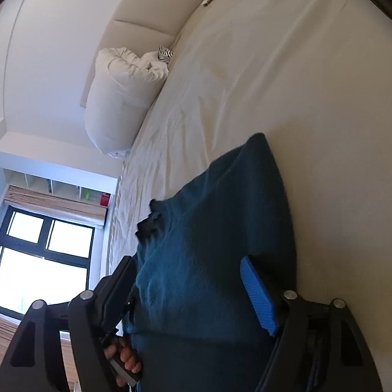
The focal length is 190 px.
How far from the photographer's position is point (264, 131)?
0.149 m

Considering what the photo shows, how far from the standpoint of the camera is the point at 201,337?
5.05 inches

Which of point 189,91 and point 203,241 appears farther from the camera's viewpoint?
point 189,91

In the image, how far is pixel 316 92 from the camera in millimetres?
101

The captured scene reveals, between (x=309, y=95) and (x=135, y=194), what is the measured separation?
570 millimetres

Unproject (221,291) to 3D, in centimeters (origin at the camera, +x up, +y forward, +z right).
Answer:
(-7.2, 12.6, 2.0)

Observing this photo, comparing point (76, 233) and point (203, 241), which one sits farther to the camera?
point (76, 233)

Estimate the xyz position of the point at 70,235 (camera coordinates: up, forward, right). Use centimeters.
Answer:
(-54.4, 218.3, -181.6)

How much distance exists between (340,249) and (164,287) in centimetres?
20.0

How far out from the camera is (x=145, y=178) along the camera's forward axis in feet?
1.723

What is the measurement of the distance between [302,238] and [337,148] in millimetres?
59

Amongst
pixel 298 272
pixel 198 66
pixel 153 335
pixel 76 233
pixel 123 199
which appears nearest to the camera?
pixel 298 272

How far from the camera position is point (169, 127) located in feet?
1.455

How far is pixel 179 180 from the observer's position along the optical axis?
0.289 metres

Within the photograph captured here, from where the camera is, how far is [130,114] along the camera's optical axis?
0.947 m

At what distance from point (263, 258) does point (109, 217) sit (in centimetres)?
230.6

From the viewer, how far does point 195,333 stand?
13.7cm
